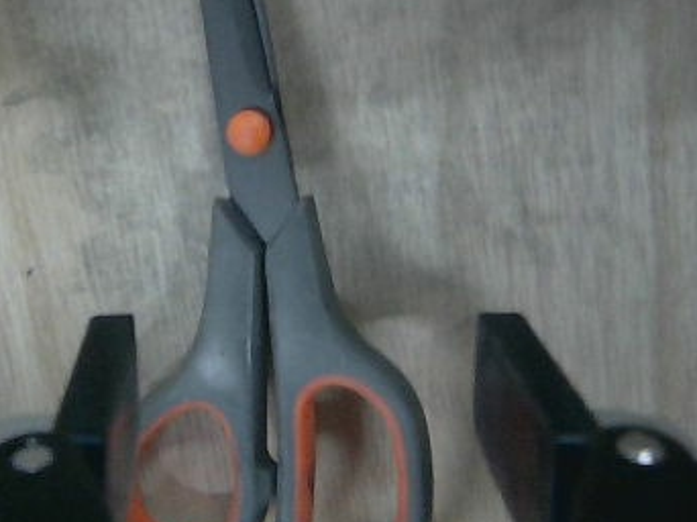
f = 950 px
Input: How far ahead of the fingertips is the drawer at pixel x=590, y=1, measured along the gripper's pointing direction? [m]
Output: About 0.065 metres, forward only.
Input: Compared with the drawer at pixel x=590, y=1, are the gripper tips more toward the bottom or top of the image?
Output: The gripper tips are nearer the bottom of the image than the drawer at pixel x=590, y=1.
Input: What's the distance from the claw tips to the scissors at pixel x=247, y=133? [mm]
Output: Roughly 62 millimetres.
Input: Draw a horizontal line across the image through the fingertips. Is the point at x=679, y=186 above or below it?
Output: In the image, the point at x=679, y=186 is above the fingertips.
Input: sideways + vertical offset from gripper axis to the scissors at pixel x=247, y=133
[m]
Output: Move the gripper 0.011 metres left and 0.025 metres up.
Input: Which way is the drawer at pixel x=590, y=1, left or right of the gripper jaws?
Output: That's right.
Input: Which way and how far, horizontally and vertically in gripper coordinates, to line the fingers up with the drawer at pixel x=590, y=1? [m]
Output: Aligning the claw with the drawer at pixel x=590, y=1 in the gripper's frame takes 0.064 metres right and 0.054 metres up.
